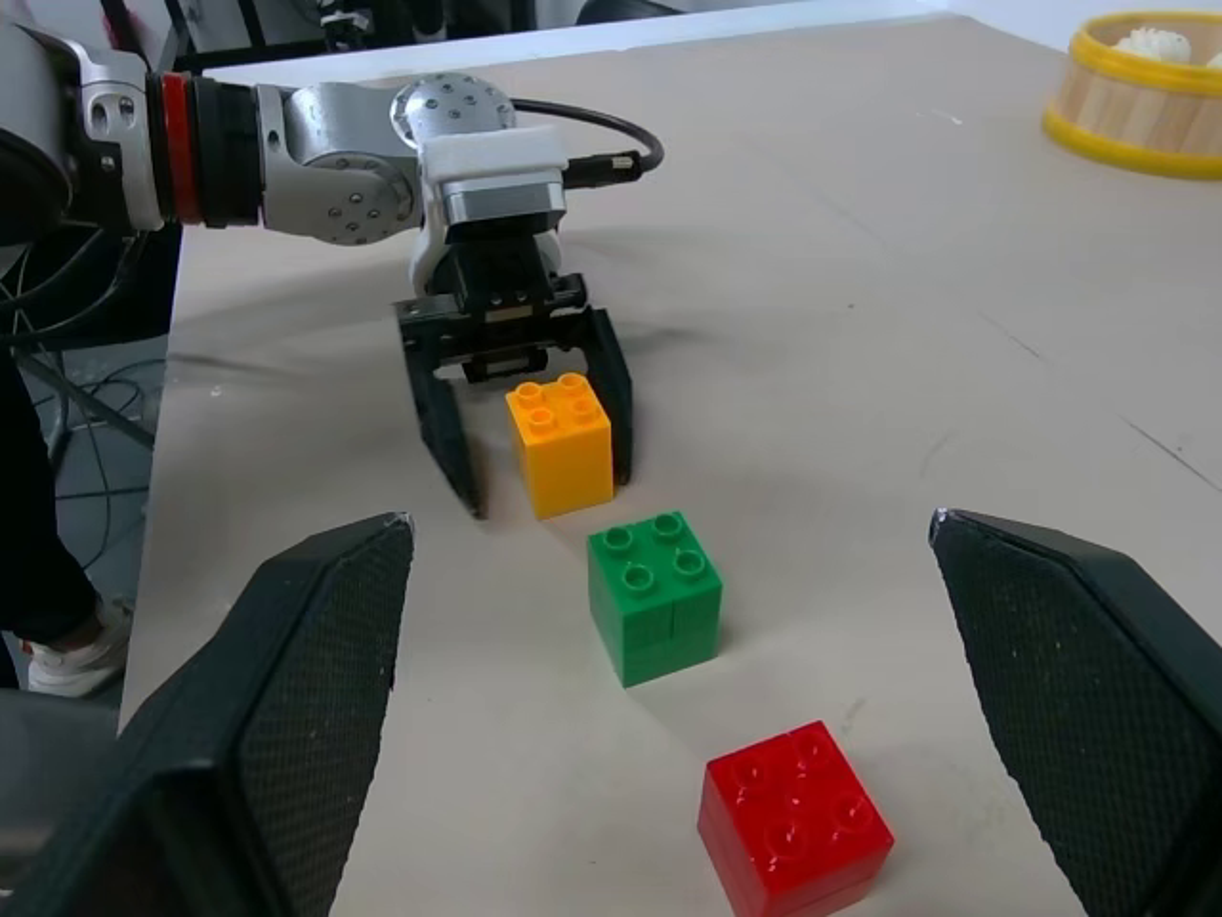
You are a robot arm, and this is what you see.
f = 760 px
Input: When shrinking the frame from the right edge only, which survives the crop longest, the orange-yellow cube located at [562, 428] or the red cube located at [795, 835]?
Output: the orange-yellow cube
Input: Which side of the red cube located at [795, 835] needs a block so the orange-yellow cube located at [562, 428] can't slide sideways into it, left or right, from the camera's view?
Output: left
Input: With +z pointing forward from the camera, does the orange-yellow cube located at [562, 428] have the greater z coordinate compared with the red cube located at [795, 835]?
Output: yes
